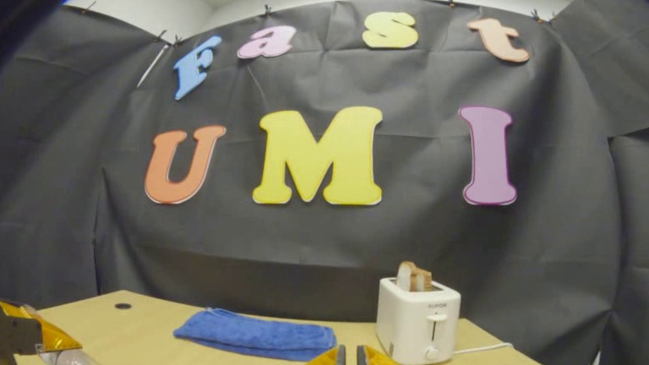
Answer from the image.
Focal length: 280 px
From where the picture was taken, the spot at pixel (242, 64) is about 34.8 inches away.
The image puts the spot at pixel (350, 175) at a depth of 27.2 inches.
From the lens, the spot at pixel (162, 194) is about 30.8 inches away.
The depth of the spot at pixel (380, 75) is 29.8 inches.
